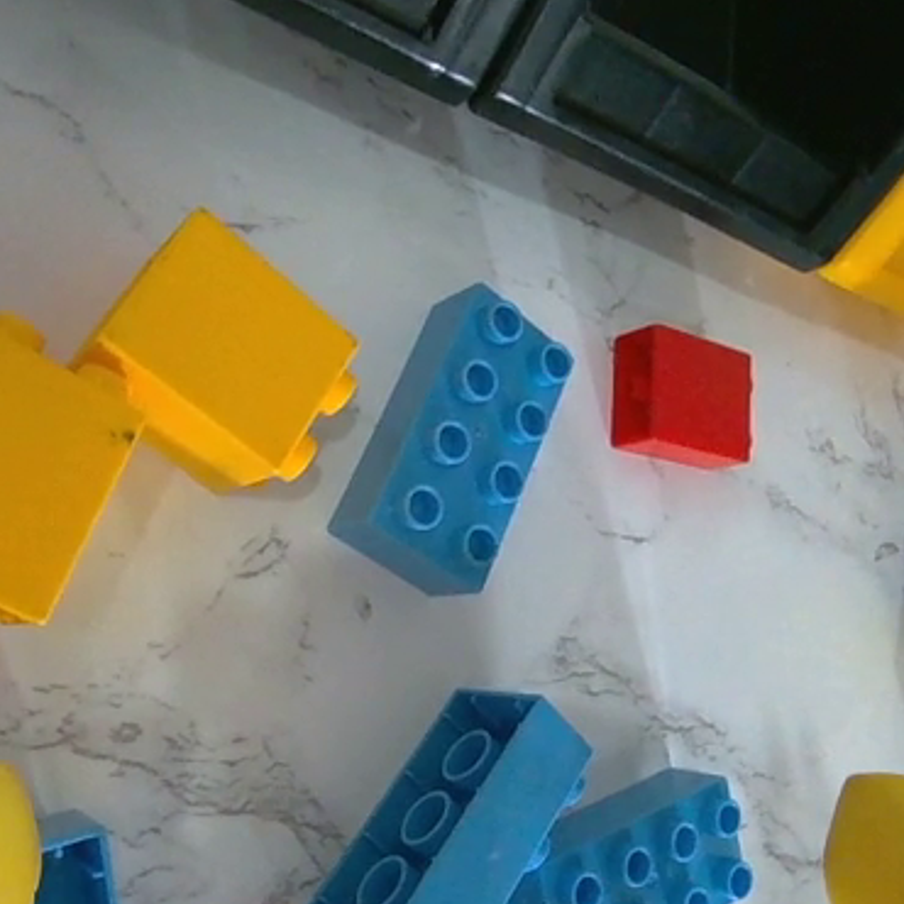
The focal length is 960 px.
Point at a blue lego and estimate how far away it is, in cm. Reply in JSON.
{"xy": [433, 494], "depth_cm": 19.7}
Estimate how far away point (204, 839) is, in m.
0.189
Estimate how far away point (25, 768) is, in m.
0.173
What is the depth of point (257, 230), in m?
0.207
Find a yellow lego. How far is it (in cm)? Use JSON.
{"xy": [226, 355], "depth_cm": 16.7}
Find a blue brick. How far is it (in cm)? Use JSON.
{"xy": [646, 861], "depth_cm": 22.1}
